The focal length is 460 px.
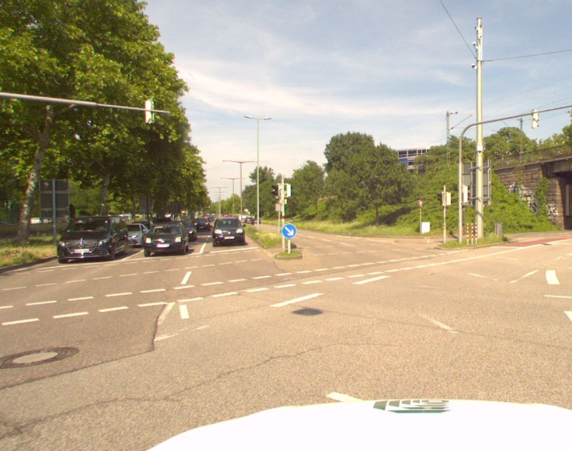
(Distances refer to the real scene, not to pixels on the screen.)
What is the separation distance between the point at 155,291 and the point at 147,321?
3.74 metres

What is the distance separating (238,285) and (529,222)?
31440 millimetres

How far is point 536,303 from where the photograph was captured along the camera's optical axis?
7297 mm

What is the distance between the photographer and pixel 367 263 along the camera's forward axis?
15808 mm

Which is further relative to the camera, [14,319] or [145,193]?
[145,193]

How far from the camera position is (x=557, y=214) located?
36.3 metres

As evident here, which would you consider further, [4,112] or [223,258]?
[4,112]

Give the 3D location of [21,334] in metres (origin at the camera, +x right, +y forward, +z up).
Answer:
(-3.74, 8.18, -1.61)

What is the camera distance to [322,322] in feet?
23.5

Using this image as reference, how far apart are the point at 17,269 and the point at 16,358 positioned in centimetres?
1473

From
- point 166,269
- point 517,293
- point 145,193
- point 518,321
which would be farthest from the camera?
point 145,193

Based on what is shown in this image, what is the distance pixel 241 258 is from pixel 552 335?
15363 millimetres

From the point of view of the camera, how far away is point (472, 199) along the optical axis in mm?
26207

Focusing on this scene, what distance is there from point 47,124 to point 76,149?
8484 mm

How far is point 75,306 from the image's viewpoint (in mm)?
10449

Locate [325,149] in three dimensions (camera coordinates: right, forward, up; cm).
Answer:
(693, 7702, 1231)

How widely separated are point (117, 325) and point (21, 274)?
1136 centimetres

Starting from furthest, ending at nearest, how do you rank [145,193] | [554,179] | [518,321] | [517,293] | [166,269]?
[145,193]
[554,179]
[166,269]
[517,293]
[518,321]

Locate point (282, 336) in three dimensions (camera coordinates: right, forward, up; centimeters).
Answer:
(2, 652, -149)

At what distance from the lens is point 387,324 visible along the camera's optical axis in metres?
6.68

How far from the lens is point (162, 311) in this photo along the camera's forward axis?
929 cm

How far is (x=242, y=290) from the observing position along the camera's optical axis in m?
11.1

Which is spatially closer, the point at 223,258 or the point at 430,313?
the point at 430,313
